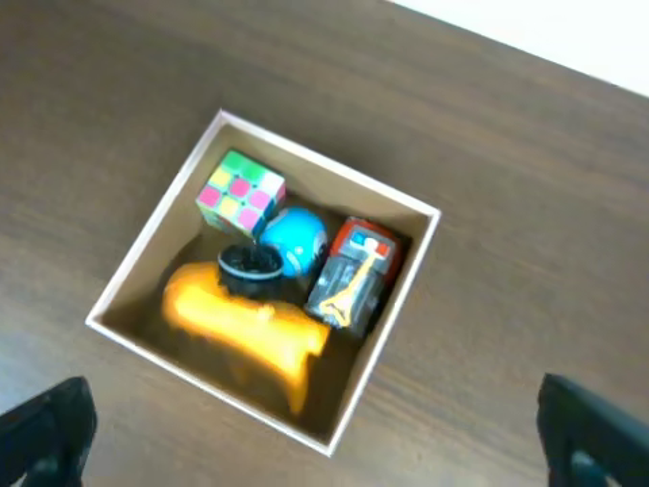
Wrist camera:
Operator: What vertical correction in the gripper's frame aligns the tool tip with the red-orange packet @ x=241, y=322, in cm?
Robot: You'd move 13cm down.
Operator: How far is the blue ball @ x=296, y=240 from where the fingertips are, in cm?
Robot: I'd put it at 27cm.
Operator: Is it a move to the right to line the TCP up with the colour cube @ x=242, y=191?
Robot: nope
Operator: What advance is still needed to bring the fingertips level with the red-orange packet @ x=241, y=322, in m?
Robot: 0.21m or so.
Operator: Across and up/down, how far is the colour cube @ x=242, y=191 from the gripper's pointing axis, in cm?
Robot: Shift 5cm left and 5cm down.
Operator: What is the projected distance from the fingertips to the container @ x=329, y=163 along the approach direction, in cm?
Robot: Roughly 27cm.
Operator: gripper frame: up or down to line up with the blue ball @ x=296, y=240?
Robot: It's down in the gripper's frame.
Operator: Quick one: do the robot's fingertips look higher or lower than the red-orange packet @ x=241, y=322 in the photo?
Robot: In the photo, the robot's fingertips appear lower than the red-orange packet @ x=241, y=322.
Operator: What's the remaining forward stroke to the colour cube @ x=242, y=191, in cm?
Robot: 29cm.
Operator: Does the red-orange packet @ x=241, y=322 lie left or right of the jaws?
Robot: Left, that's it.
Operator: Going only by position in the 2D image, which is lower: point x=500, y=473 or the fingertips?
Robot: Point x=500, y=473 is lower in the 2D image.
